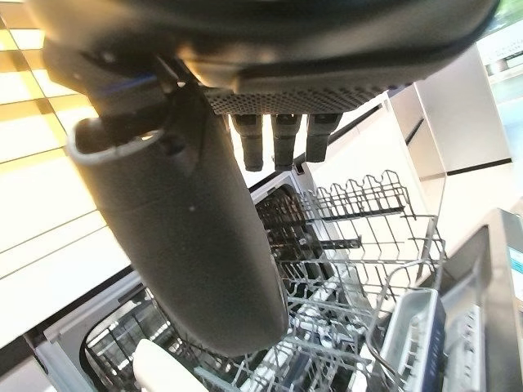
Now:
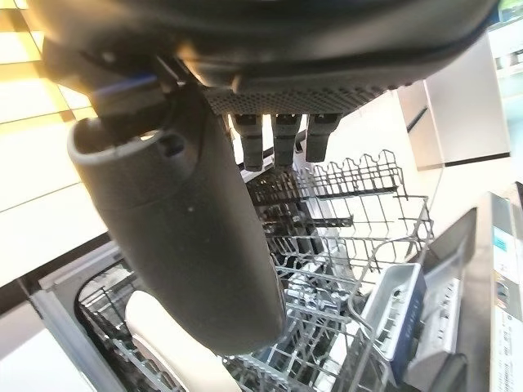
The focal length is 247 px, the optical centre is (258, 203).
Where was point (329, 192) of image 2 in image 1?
[335, 214]
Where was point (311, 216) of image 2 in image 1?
[318, 238]
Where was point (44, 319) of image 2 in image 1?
[49, 374]
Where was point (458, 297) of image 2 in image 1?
[481, 327]
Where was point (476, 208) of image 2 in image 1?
[487, 227]
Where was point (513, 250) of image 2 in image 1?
out of view
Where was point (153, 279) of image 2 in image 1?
on the gripper
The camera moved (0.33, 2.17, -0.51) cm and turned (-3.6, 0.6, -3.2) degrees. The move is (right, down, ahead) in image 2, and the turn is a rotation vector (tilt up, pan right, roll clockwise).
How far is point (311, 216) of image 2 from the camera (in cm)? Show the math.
Match in image 1: (318, 238)
Lens distortion: small
Without the rotation = (318, 238) rotated by (3.6, -0.6, 3.2) degrees = (313, 225)
Shift in y = 225 - 216 = 9 px, too small to triangulate
Estimated depth ≈ 57.5 cm
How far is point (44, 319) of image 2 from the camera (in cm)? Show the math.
Match in image 1: (49, 374)
Lens distortion: small
Without the rotation = (49, 374) rotated by (3.6, -0.6, 3.2) degrees = (44, 342)
Shift in y = 342 - 319 = 23 px
Pixels from centre = 342 - 203 = 139 px
Depth = (focal length · move down - pixels from centre · move ahead) / shift = (247 · 2.17 - 139 · (-0.51)) / 23 = (535.99 - (-70.89)) / 23 = 606.88 / 23 = 26.4 cm
